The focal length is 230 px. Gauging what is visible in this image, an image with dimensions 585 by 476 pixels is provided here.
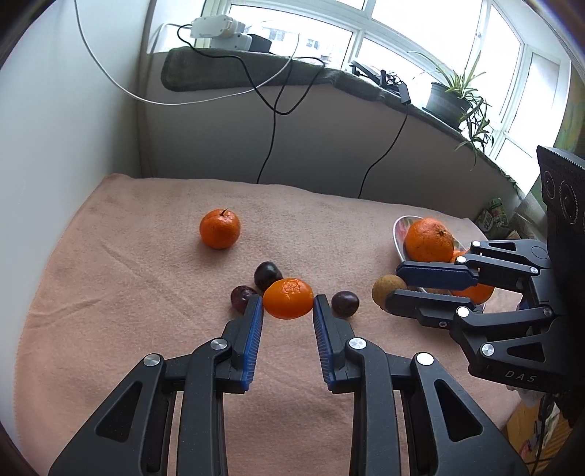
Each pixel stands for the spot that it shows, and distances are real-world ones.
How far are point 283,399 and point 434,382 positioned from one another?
0.375 feet

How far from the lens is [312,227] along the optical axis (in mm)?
274

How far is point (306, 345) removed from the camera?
16.9cm

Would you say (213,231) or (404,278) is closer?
(404,278)

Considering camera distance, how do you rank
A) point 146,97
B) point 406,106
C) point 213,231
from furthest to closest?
1. point 406,106
2. point 146,97
3. point 213,231

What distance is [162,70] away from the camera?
25.5 cm

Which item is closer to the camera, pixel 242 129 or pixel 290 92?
pixel 290 92

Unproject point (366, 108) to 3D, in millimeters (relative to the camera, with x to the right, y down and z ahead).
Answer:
(158, -273, 376)

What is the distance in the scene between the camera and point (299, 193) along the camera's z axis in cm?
32.3

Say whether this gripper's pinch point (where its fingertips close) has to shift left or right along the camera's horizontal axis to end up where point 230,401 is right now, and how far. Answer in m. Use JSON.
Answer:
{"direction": "left", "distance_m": 0.039}

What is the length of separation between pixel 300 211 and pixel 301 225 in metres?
0.029

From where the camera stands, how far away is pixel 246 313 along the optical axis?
10.2cm

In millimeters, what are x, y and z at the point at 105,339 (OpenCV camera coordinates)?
(-143, 75, 120)

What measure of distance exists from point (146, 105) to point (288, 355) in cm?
45.8

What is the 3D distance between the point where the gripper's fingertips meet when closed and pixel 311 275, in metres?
0.095

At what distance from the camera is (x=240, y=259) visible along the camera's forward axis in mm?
217

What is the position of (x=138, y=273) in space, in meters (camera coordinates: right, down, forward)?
(-0.137, 0.027, 0.172)

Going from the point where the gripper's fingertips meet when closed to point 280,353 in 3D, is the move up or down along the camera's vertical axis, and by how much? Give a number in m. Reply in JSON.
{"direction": "down", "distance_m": 0.050}

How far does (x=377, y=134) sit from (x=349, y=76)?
14.4 centimetres

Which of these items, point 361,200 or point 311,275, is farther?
point 361,200

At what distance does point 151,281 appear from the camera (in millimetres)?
172

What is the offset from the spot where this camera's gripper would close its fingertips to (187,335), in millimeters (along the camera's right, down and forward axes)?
(-77, 35, 19)

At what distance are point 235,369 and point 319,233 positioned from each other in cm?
21.7

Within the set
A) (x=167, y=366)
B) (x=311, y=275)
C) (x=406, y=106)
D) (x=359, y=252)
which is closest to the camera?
(x=167, y=366)

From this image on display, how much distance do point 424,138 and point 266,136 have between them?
38.6 centimetres

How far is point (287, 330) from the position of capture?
0.176m

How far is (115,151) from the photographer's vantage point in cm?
26.5
